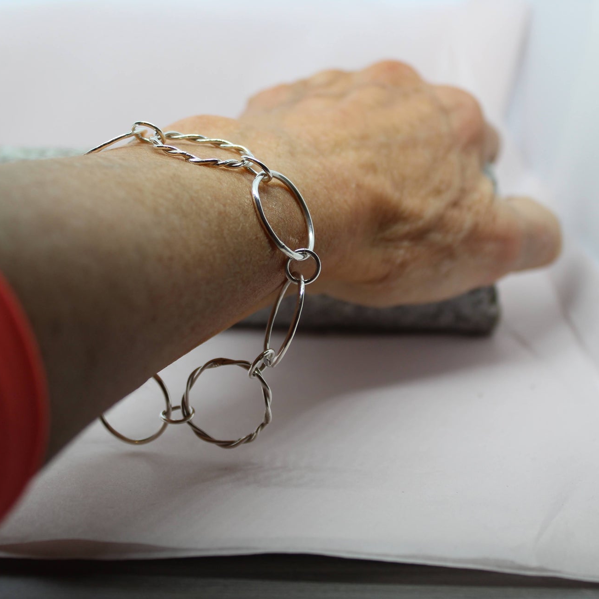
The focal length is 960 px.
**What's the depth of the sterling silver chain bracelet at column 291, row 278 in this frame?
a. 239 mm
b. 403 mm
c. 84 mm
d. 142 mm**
a

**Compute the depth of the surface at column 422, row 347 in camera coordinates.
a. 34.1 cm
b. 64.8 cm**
a

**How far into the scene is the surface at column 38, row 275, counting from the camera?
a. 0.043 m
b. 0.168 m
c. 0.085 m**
b

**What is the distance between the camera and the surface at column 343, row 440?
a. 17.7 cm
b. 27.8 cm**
b

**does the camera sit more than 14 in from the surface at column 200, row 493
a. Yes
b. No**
b

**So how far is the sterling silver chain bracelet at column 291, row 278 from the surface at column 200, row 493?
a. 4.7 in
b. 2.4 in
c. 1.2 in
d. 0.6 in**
b

